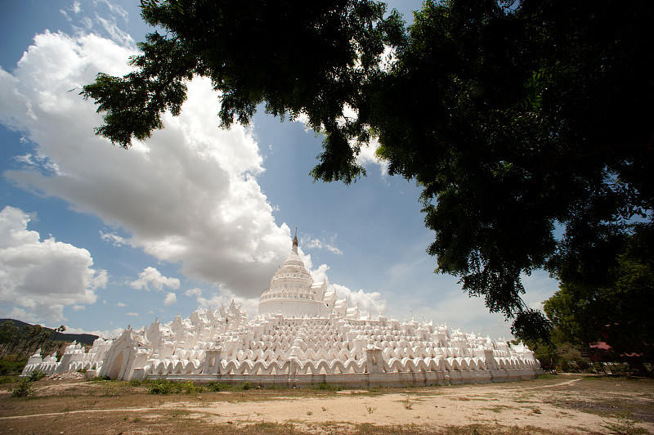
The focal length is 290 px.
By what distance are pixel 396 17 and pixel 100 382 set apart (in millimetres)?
26538

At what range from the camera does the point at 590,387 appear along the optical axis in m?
19.1

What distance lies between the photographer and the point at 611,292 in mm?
23984

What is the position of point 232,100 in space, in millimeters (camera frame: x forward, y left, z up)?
(8781, 2858, 3527)

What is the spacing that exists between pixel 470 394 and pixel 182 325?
113 feet

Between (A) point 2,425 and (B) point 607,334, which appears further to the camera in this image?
(B) point 607,334

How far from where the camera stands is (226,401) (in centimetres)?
1120

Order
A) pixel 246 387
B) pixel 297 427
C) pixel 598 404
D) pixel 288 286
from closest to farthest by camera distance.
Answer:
pixel 297 427 < pixel 598 404 < pixel 246 387 < pixel 288 286

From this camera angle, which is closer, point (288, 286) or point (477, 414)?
point (477, 414)

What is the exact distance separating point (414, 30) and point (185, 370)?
21.1 metres

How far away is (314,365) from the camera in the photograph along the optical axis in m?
17.0

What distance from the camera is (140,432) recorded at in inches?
248

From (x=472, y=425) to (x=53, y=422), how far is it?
10.6 metres

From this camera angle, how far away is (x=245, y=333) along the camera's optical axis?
1203 inches

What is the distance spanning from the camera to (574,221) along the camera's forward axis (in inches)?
309

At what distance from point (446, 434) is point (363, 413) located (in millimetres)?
3047

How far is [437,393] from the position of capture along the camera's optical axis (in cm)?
1400

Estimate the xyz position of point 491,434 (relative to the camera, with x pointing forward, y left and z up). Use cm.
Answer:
(639, -363, -478)

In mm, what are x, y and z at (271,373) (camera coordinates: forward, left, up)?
(16781, 3192, -9010)

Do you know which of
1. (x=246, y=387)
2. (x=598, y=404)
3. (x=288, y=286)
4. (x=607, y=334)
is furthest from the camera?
(x=288, y=286)

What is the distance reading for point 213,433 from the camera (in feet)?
20.3

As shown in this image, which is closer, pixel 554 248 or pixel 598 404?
pixel 554 248

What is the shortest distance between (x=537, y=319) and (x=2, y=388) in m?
26.9
